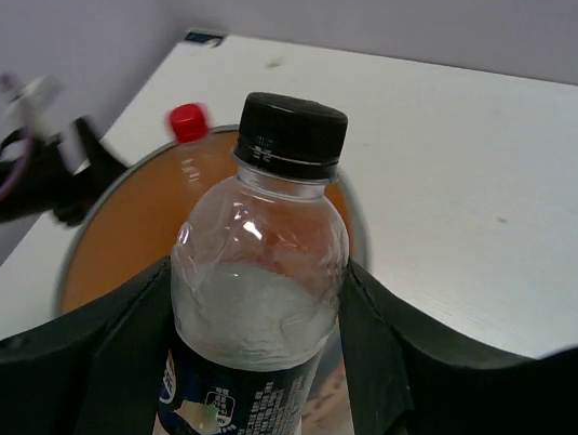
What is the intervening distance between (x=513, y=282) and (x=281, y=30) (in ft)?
1.85

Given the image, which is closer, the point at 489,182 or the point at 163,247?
the point at 163,247

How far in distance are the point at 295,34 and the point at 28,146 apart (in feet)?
1.65

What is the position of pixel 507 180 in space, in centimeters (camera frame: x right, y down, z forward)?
(26.3, -4.5, 51.6)

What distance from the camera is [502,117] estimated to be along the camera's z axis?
558 millimetres

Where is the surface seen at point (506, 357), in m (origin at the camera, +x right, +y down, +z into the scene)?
(0.034, 0.022, 0.067)

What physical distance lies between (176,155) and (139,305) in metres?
0.28

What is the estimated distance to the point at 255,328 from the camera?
0.383ft

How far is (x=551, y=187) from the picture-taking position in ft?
1.62

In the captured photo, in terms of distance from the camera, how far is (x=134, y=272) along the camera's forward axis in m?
0.39

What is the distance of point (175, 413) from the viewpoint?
0.13 m

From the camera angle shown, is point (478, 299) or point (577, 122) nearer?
point (478, 299)

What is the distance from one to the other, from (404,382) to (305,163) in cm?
6.1

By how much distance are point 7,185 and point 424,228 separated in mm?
449

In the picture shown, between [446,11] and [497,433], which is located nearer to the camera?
[497,433]

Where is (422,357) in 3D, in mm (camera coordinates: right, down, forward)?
(22, 23, 69)

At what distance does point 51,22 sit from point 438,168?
68.0cm

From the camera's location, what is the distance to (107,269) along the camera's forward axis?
36.0 centimetres

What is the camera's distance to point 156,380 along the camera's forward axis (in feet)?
0.40

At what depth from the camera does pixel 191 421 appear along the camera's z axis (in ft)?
0.42

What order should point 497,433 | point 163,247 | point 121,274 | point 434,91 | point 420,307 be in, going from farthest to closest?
point 434,91 > point 420,307 > point 163,247 > point 121,274 > point 497,433

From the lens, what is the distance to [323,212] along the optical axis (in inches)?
5.01

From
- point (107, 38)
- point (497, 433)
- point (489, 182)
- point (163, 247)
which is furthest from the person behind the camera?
point (107, 38)
